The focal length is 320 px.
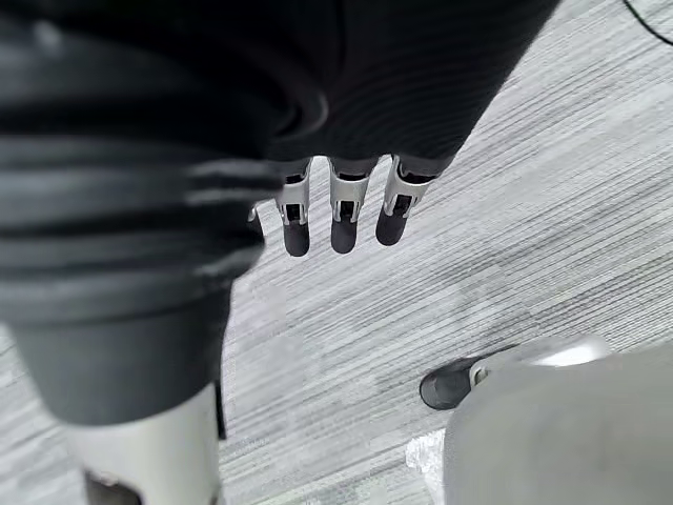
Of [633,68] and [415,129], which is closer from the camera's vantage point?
[415,129]

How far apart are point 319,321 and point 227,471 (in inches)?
13.85

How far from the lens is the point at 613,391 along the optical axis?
0.189 metres

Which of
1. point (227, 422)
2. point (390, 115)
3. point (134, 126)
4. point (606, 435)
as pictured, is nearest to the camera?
point (134, 126)

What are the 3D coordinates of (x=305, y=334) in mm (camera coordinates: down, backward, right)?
(136, -623, -41)

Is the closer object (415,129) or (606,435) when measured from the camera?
(415,129)

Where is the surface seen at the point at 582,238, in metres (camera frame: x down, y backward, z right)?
(-0.043, -0.506, 0.412)

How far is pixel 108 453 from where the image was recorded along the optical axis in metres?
0.052

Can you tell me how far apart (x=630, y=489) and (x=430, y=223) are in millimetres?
472

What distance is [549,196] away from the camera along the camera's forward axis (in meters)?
0.529

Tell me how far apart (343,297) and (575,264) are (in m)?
0.387

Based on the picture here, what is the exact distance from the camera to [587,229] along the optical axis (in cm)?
50.5

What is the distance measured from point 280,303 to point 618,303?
1.873 feet

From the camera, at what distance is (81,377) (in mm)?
49

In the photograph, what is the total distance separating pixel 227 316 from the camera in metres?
0.067

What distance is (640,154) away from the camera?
0.498 metres

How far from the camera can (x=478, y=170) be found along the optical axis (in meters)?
0.568

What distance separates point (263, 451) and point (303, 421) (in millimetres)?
104

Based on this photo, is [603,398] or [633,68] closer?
[603,398]

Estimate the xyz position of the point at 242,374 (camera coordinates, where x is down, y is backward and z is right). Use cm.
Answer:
(22.5, -65.6, -17.3)

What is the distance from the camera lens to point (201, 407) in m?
0.061

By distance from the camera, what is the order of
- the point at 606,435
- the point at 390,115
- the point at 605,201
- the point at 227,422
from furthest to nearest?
the point at 227,422 → the point at 605,201 → the point at 606,435 → the point at 390,115

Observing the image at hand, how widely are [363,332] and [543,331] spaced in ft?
0.950
